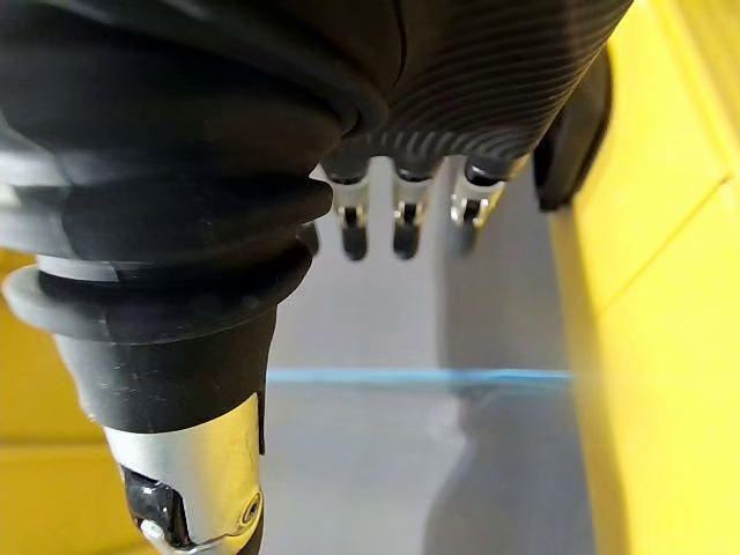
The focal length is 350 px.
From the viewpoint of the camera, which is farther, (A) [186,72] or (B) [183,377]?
(B) [183,377]

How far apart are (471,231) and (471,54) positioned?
0.384ft

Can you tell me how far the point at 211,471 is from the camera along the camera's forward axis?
8.0 centimetres

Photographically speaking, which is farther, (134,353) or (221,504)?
(221,504)

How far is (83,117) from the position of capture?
0.041m

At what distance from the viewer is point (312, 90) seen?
0.053m

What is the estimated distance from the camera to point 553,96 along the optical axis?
80 millimetres

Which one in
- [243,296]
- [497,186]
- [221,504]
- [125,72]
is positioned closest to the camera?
[125,72]

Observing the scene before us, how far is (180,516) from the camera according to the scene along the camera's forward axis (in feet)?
0.266

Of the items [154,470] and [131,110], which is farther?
[154,470]

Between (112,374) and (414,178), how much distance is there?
0.389 feet

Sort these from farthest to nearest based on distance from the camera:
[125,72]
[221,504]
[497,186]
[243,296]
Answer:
[497,186]
[221,504]
[243,296]
[125,72]

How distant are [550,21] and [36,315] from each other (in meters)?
0.100

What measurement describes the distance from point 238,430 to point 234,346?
23 mm

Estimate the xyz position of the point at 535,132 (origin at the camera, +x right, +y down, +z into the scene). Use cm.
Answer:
(4.6, -4.2, 9.3)

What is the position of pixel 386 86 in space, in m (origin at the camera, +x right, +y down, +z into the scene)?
(0.005, -0.038, 0.065)

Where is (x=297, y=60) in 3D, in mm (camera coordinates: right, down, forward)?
(-8, -31, 47)

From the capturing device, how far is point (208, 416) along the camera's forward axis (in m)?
0.073

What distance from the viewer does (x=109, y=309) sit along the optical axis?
0.175ft

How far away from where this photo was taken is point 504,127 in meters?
0.087

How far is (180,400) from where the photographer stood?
69 millimetres

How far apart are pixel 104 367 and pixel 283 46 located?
60 mm
